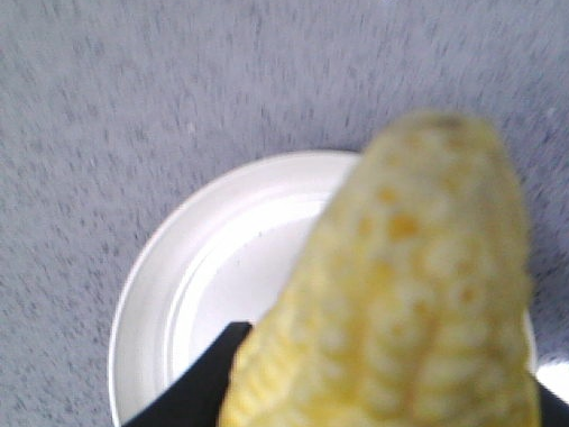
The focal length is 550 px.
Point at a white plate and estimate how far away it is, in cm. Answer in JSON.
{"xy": [213, 269], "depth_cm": 28.5}
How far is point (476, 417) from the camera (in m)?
0.076
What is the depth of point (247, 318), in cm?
28.5
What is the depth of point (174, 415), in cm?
7.9
